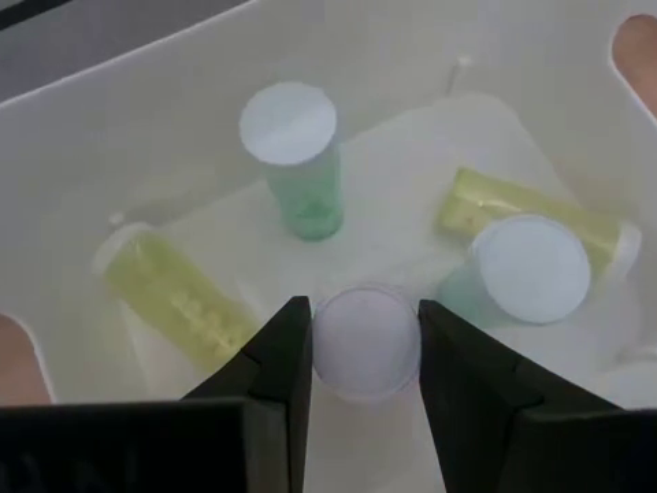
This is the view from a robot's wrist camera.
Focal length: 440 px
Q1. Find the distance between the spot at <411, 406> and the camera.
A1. 0.16 metres

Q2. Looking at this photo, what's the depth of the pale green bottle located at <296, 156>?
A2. 0.11 metres

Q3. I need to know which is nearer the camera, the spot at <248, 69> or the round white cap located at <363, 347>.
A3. The round white cap located at <363, 347>

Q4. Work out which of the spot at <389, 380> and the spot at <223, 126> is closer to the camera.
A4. The spot at <389, 380>

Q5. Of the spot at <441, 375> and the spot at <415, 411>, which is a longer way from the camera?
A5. The spot at <415, 411>

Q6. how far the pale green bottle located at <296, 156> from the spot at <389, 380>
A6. 0.06 metres

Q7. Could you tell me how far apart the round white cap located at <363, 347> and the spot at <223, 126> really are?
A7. 0.09 metres

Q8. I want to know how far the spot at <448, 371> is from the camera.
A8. 0.08 metres

